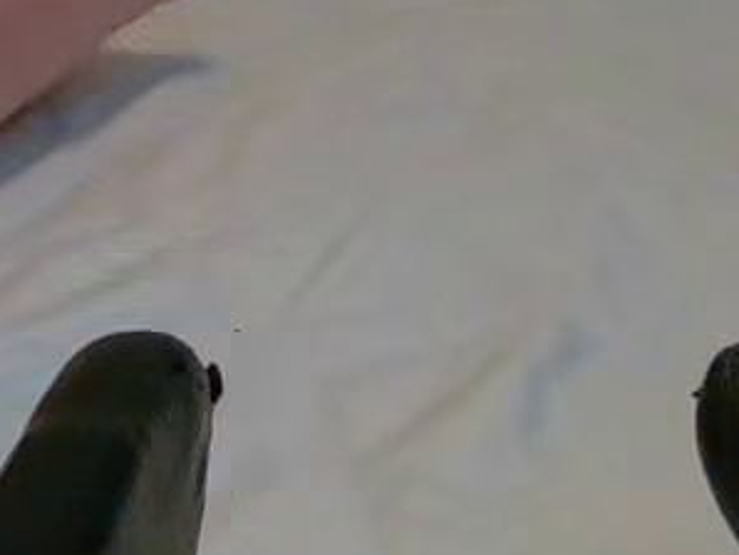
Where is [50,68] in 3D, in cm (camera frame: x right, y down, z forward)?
(-15.7, -10.3, 49.9)

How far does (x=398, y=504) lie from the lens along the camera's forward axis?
31.5cm

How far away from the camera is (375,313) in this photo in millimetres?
394

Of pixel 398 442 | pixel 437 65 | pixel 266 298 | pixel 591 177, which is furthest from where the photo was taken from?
pixel 437 65

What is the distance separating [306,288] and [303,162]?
0.109m

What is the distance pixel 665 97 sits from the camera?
55.3 centimetres

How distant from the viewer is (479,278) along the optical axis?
1.359 ft

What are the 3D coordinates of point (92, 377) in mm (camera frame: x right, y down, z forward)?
(-24, 9, 87)

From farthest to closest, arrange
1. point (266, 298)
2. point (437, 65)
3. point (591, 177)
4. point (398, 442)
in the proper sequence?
point (437, 65), point (591, 177), point (266, 298), point (398, 442)

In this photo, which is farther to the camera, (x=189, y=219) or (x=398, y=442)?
(x=189, y=219)

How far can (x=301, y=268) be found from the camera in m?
0.421

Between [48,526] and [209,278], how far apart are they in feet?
1.158

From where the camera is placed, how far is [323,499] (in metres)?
0.317

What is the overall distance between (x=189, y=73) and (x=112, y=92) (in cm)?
4.8

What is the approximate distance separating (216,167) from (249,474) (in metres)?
0.211

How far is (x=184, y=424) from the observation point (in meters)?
0.090

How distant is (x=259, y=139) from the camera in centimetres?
52.0

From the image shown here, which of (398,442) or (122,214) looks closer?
(398,442)

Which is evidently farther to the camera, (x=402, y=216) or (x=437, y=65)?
(x=437, y=65)

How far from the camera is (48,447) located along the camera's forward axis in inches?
2.98

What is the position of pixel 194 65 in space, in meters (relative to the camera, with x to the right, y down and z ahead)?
(-0.104, -0.126, 0.605)

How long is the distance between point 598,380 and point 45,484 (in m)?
0.308

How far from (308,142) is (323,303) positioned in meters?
0.141
